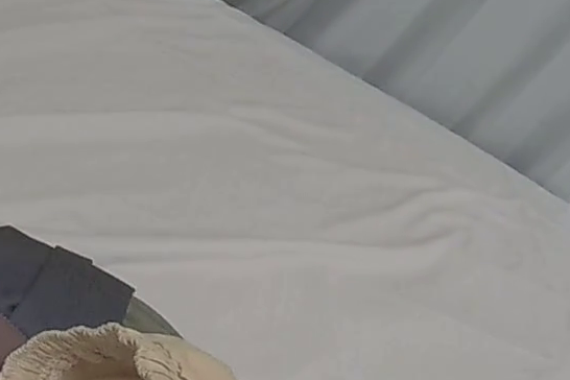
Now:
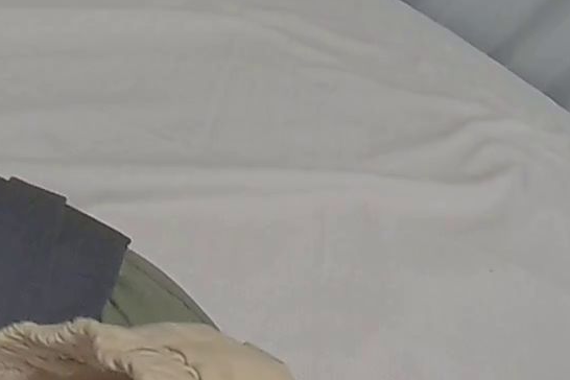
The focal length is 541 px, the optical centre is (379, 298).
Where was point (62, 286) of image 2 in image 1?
[92, 315]
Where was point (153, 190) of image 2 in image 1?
[151, 255]
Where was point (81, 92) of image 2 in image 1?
[99, 181]
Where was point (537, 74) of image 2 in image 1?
[497, 145]
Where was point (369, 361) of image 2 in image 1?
out of view
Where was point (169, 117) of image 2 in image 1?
[164, 200]
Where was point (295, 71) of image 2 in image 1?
[266, 158]
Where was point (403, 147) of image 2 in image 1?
[353, 218]
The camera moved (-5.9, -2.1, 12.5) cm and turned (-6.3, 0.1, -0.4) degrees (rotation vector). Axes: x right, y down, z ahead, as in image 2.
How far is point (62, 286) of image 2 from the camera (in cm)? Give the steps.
Same point in image 1: (92, 315)
Lens distortion: too large to triangulate
Depth by eye ~ 20.9 cm
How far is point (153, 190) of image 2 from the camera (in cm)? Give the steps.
Same point in image 1: (151, 255)
Lens distortion: too large to triangulate
Depth by eye ~ 32.6 cm
